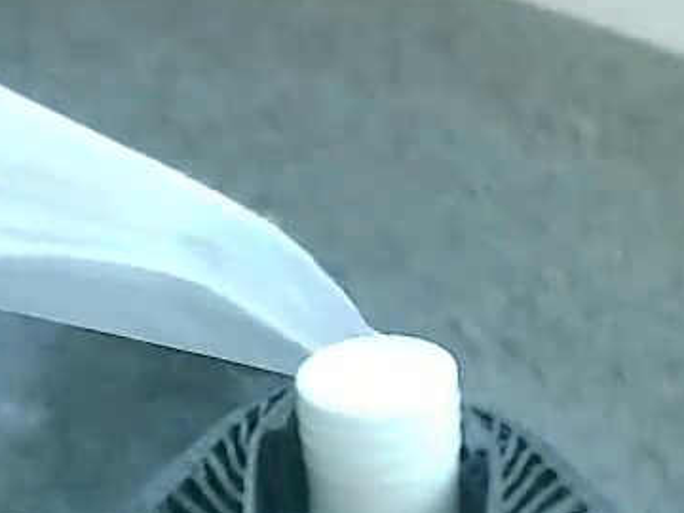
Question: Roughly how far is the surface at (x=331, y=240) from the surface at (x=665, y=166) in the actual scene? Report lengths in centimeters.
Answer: Between the surface at (x=331, y=240) and the surface at (x=665, y=166), the distance is 16.3 cm.

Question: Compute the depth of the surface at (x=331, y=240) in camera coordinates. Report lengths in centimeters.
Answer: Looking through the camera, the surface at (x=331, y=240) is about 36.4 cm away.

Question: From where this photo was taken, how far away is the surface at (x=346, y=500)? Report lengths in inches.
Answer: The surface at (x=346, y=500) has a depth from the camera of 4.5 in.

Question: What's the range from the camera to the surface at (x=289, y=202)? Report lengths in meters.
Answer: The camera sees the surface at (x=289, y=202) at a depth of 0.379 m.

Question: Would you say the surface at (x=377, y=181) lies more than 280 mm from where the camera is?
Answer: yes

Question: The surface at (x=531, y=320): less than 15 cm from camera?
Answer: no

